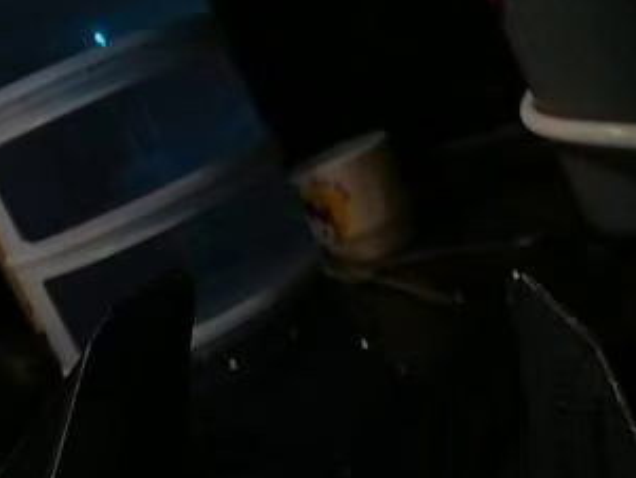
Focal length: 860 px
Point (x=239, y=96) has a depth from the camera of 26.1 inches.
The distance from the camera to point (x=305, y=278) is 24.4 inches.
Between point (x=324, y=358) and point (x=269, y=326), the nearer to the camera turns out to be point (x=324, y=358).
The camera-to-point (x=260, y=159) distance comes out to 24.1 inches.
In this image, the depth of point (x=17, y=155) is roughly 22.8 inches.
